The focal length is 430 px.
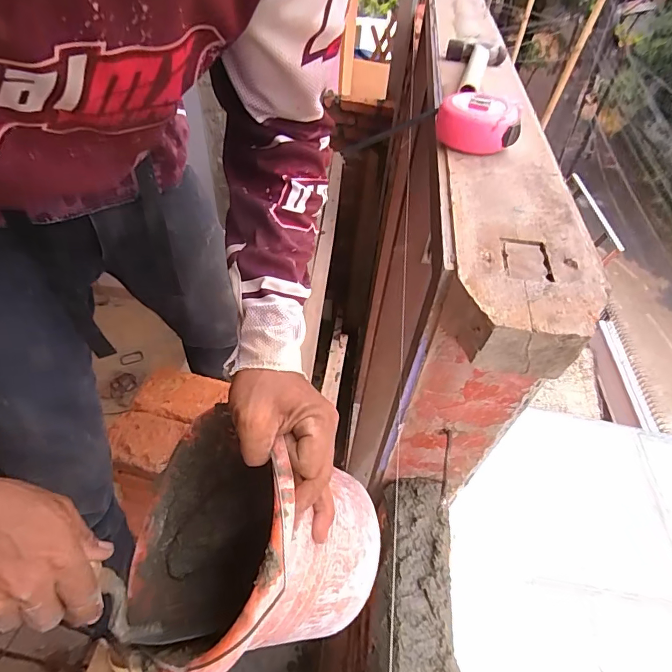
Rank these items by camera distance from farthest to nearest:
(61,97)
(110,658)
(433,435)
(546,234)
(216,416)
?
(110,658), (433,435), (216,416), (546,234), (61,97)

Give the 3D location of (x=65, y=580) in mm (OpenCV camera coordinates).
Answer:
(-194, 175, 307)

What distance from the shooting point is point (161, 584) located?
1.419 feet

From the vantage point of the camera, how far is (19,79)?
0.230m

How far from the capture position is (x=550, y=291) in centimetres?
32.1

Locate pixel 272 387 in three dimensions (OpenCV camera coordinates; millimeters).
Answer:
(-47, 38, 317)

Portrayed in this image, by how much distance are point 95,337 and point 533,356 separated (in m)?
0.479

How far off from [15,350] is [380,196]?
224.5cm

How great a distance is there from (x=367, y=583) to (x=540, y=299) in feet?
0.943

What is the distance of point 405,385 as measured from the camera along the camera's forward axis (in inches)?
18.49

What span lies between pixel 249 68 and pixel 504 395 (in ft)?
1.235

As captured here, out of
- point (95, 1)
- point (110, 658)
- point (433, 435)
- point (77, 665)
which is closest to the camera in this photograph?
point (95, 1)

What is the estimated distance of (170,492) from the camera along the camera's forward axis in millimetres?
483

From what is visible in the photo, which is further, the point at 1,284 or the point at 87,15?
the point at 1,284

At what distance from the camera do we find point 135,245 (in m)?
0.530

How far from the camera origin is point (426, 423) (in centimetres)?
50.9

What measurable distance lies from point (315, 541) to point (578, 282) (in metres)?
0.283

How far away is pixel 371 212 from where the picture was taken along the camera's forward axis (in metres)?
2.481

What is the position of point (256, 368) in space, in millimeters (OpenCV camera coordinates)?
(-60, 25, 323)

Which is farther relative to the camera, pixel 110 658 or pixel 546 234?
pixel 110 658

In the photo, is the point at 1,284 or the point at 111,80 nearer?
the point at 111,80

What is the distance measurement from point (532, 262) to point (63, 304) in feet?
1.613

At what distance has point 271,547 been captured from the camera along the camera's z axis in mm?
282
